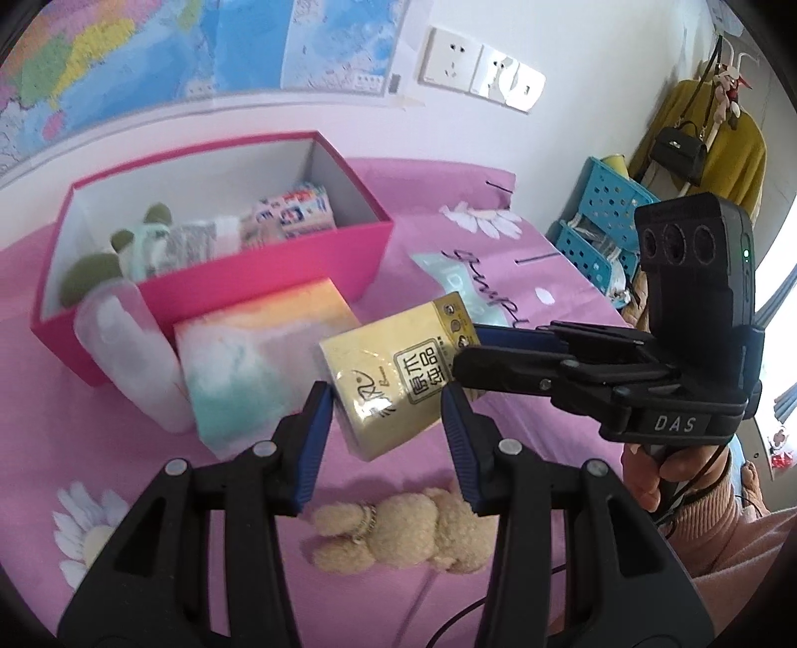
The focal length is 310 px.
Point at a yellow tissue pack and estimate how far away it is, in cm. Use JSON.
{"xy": [389, 389], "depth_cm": 11.6}
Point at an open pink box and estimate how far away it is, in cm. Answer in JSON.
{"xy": [279, 259], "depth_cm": 18.8}
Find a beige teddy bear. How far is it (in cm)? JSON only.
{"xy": [404, 534], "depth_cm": 13.9}
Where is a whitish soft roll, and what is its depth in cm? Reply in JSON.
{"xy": [130, 349], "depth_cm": 11.3}
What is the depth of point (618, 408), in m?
0.08
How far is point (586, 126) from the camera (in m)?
0.50
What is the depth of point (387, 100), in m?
0.32
